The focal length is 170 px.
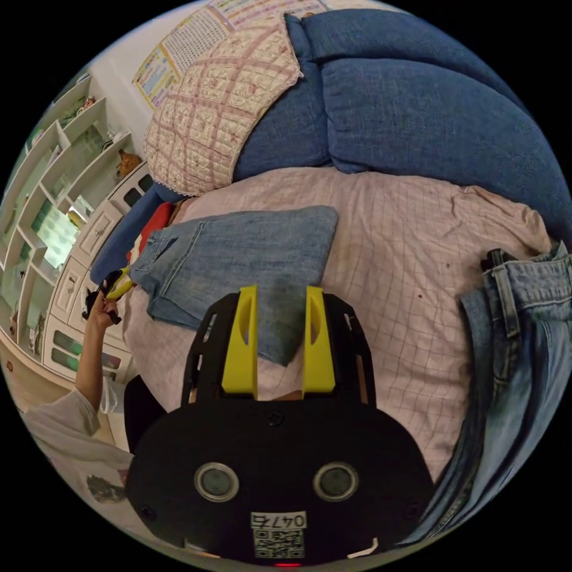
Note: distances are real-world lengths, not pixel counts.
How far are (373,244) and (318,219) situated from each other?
12.0cm

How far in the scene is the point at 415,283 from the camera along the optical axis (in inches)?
8.45

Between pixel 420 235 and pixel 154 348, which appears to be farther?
pixel 154 348

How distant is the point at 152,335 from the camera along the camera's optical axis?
1.209 feet

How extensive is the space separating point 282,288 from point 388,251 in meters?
0.194

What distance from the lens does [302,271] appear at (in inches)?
11.03

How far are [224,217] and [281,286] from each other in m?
0.337

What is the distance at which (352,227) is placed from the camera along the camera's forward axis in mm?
300

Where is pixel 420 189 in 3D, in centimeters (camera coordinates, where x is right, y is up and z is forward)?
(31.2, 24.3, 28.0)

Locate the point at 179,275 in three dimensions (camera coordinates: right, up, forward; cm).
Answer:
(-31.5, 4.6, 42.1)

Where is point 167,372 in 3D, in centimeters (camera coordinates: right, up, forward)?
(-27.2, -18.0, 28.8)

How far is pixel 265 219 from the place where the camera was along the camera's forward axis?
0.386m

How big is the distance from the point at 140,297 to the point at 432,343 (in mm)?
829

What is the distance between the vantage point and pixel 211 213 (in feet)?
1.788

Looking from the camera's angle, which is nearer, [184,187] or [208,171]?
[208,171]

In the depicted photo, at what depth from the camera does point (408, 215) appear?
268 millimetres

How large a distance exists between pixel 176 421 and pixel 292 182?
1.813ft

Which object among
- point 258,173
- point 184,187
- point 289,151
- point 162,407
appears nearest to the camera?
point 162,407

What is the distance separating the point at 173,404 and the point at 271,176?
2.257 ft

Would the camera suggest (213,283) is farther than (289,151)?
No

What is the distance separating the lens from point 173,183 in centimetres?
68.3

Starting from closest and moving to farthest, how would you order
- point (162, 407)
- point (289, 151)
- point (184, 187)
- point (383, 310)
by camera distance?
point (383, 310) → point (162, 407) → point (289, 151) → point (184, 187)

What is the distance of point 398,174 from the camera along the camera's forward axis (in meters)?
0.313
